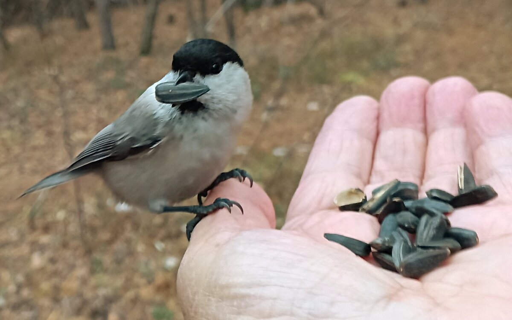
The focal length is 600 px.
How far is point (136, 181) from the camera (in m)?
0.188
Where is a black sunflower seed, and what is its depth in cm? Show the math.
Location: (422, 262)
Edges: (398, 272), (449, 251)
Size in pixels = √((449 − 398)² + (272 − 251)²) = 55 px
Actual size ≈ 1.5 cm
Distance = focal length × actual size ÷ size in pixels = 600 × 1.5 ÷ 55 = 16.4 cm
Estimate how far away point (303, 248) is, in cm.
15.8
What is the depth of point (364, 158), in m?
0.234
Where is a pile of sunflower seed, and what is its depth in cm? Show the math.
Location: (412, 223)
Edges: (327, 238), (497, 194)
Size in pixels = √((497 − 327)² + (238 − 194)²) = 176 px
Actual size ≈ 5.4 cm
Distance = focal length × actual size ÷ size in pixels = 600 × 5.4 ÷ 176 = 18.4 cm
